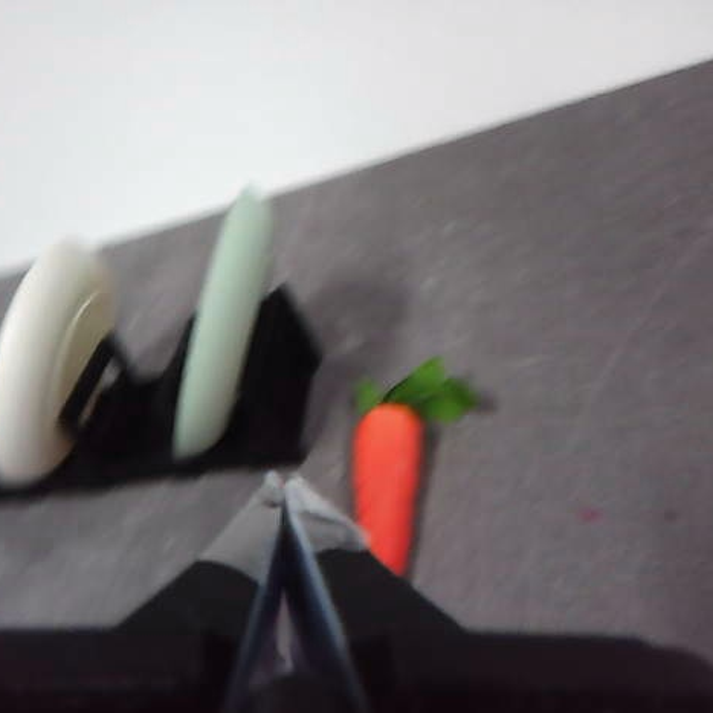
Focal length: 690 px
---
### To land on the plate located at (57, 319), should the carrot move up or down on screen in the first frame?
Up

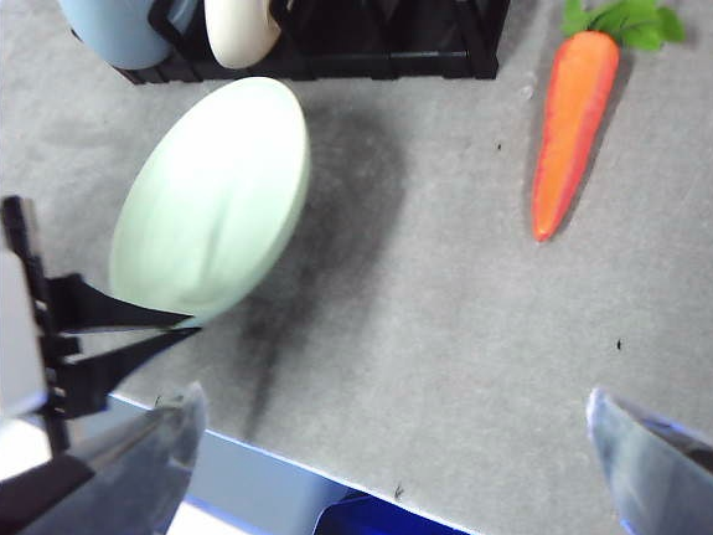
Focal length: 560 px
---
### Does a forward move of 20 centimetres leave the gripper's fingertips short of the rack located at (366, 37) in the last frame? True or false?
True

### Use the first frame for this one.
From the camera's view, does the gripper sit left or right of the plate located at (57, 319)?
Right

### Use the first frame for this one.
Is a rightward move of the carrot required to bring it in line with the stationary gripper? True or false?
False

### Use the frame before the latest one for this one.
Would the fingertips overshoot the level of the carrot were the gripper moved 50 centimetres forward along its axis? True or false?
True

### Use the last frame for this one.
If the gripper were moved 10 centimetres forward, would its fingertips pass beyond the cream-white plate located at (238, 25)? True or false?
False

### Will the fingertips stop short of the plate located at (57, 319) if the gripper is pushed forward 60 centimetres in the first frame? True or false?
False

